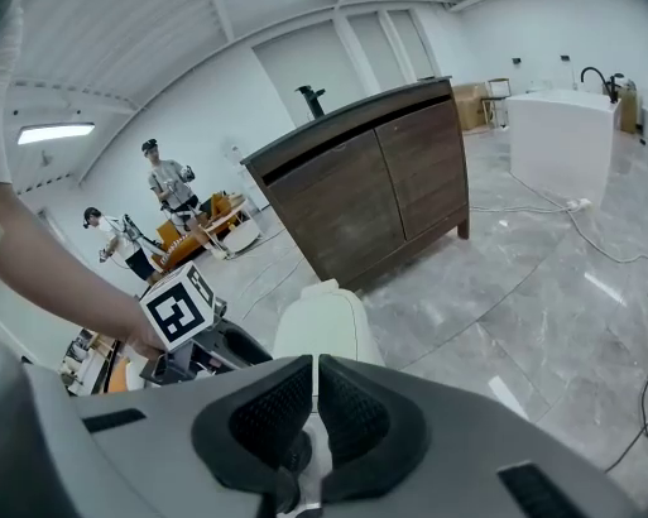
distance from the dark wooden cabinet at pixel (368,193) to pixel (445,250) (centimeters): 58
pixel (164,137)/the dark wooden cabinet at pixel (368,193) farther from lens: pixel (164,137)
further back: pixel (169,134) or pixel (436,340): pixel (169,134)
